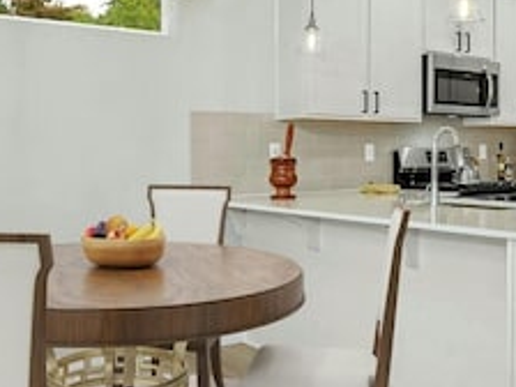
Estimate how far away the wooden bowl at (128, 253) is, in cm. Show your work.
Edges: (83, 253), (164, 252)
True size: about 24.4 cm
Size in pixels = sqrt((164 - 83)^2 + (253 - 252)^2) = 81 px
Focal length: about 730 px
Depth = focal length * true size / size in pixels = 730 * 24.4 / 81 = 219.9 cm
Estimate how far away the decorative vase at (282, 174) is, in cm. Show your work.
Edges: (283, 154), (283, 200)
True size: about 26.9 cm
Size in pixels = 200 - 154 = 46 px
Depth = focal length * true size / size in pixels = 730 * 26.9 / 46 = 426.9 cm
